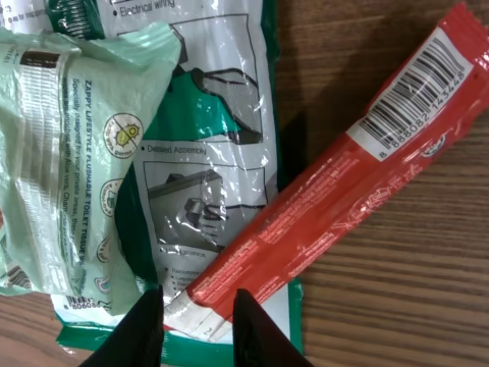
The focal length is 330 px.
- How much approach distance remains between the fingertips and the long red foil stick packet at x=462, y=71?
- 17 millimeters.
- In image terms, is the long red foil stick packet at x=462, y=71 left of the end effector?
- Nope.
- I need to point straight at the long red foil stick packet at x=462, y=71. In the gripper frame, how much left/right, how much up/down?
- Right by 68 millimeters; up by 62 millimeters.
